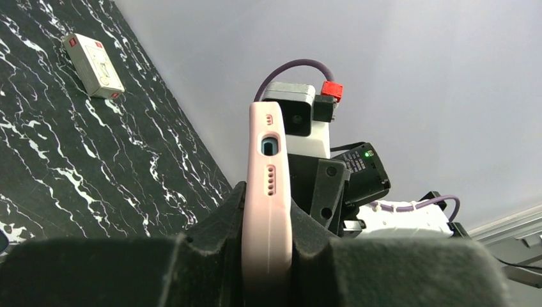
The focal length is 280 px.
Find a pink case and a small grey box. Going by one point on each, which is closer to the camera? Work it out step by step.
Pink case: pixel (266, 245), depth: about 6.6 cm
Small grey box: pixel (87, 54), depth: about 47.4 cm
Depths: 6.6 < 47.4
Answer: pink case
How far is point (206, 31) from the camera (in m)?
0.720
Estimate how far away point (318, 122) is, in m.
0.243
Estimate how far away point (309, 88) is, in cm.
22.7
